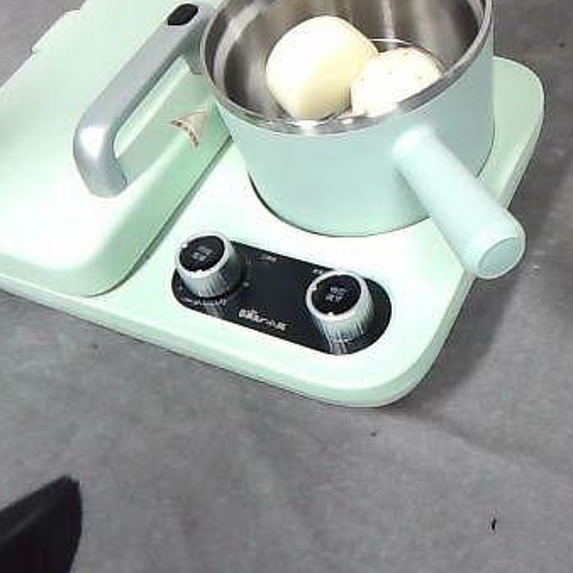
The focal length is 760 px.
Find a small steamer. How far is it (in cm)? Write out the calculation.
Location: (355, 166)
Edge pixels: (231, 133), (491, 97)
Apparent size = √((491 − 231)² + (133 − 97)²) = 262 px
Physical size ≈ 14.1 cm
Depth = focal length × physical size ÷ apparent size = 760 × 14.1 ÷ 262 = 40.9 cm
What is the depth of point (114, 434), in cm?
45.9
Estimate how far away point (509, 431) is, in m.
0.41
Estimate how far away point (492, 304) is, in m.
0.46
